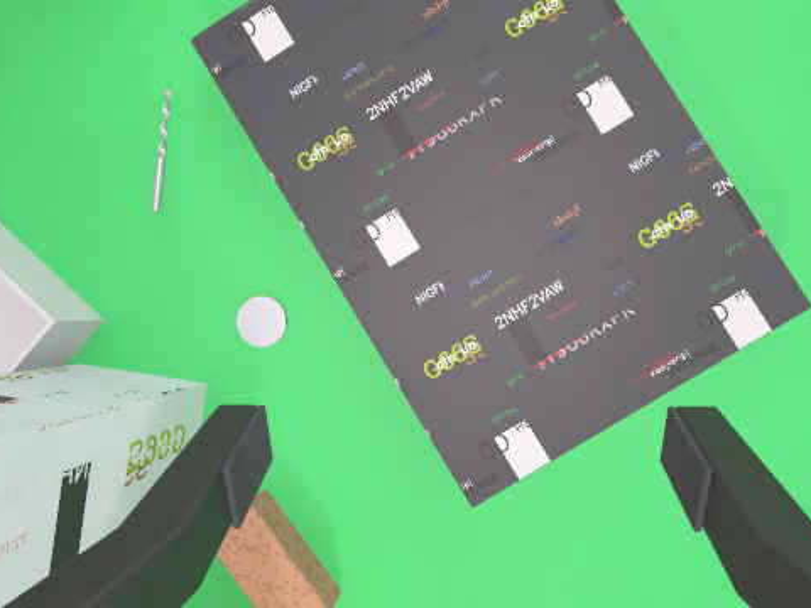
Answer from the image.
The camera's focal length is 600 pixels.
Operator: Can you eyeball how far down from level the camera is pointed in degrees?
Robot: 82 deg.
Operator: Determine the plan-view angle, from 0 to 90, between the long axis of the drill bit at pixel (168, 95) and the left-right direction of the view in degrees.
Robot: 84 deg.
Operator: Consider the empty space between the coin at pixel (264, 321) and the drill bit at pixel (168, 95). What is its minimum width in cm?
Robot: 5.4 cm.
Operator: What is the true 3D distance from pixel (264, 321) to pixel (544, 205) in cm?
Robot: 12.5 cm.
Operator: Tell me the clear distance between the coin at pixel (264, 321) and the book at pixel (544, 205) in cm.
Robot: 2.9 cm.
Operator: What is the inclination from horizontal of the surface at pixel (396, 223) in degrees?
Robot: 0 deg.
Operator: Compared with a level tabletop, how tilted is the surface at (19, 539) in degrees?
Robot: 90 deg.
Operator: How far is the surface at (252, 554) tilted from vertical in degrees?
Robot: 90 deg.
